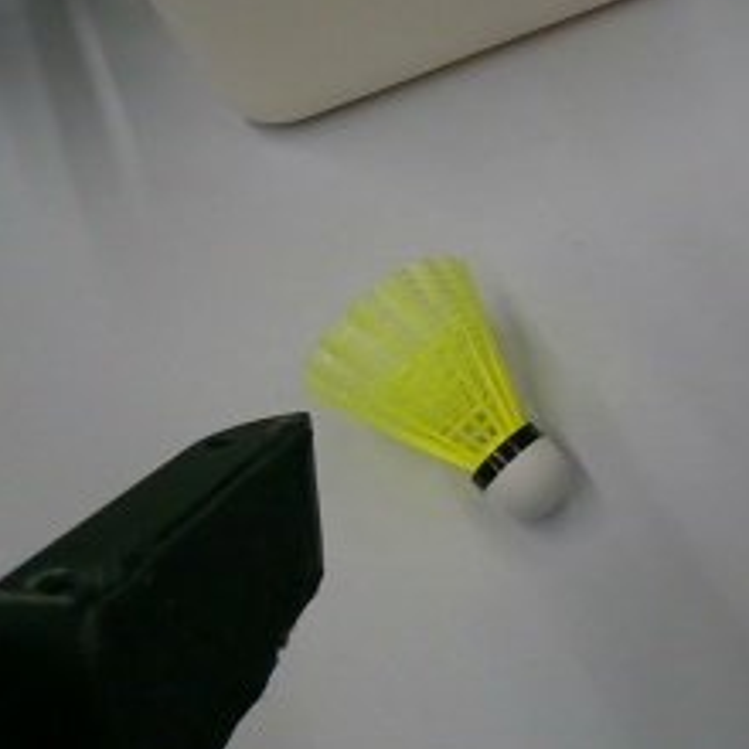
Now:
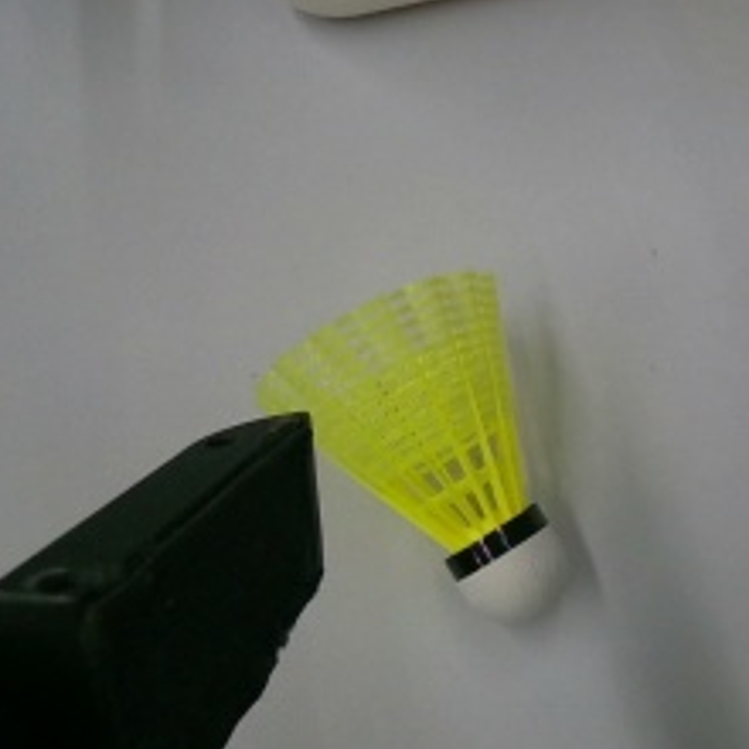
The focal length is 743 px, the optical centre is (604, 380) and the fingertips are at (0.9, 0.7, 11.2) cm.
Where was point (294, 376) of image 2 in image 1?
[336, 345]
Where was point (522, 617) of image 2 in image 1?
[539, 512]
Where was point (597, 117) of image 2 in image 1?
[512, 157]
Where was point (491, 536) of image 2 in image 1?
[502, 447]
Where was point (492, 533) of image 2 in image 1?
[502, 445]
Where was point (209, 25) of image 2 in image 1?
[177, 144]
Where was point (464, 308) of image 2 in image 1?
[452, 281]
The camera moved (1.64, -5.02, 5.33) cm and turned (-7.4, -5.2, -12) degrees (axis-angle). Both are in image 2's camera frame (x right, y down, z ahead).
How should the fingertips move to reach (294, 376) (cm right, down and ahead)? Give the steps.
Same point in image 1: (336, 345)
Lens distortion: small
Without the rotation = (336, 345) rotated by (7.4, 5.2, 12) degrees = (428, 203)
Disparity in y = 203 − 376 = -173 px
Pixels from centre = 203 − 380 = -177 px
Depth = (focal length × move down − pixels from centre × move ahead) / disparity = (743 × (-5.02) − (-177) × 5.33) / (-173) = (-3729.86 − (-943.41)) / (-173) = -2786.45 / (-173) = 16.1 cm
Right of the camera = (x − centre x) × depth / focal length = (294 − 604) × 16.1 / 743 = -6.7 cm
Down from the camera = (y − centre y) × depth / focal length = (376 − 380) × 16.1 / 743 = -0.1 cm
From the fingertips = (right, down, depth) − fingertips = (-6.7, -0.1, 16.1) − (0.9, 0.7, 11.2) = (-7.6, -0.8, 4.9) cm
Between the fingers? no
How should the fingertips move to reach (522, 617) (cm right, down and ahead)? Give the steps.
Same point in image 1: (539, 512)
Lens distortion: small
Without the rotation = (539, 512) rotated by (7.4, 5.2, 12) degrees = (591, 406)
Disparity in y = 406 − 617 = -211 px
Pixels from centre = 406 − 380 = 26 px
Depth = (focal length × move down − pixels from centre × move ahead) / disparity = (743 × (-5.02) − 26 × 5.33) / (-211) = (-3729.86 − 138.58) / (-211) = -3868.44 / (-211) = 18.3 cm
Right of the camera = (x − centre x) × depth / focal length = (522 − 604) × 18.3 / 743 = -2.0 cm
Down from the camera = (y − centre y) × depth / focal length = (617 − 380) × 18.3 / 743 = 5.8 cm
From the fingertips = (right, down, depth) − fingertips = (-2.0, 5.8, 18.3) − (0.9, 0.7, 11.2) = (-2.9, 5.1, 7.1) cm
Between the fingers? no
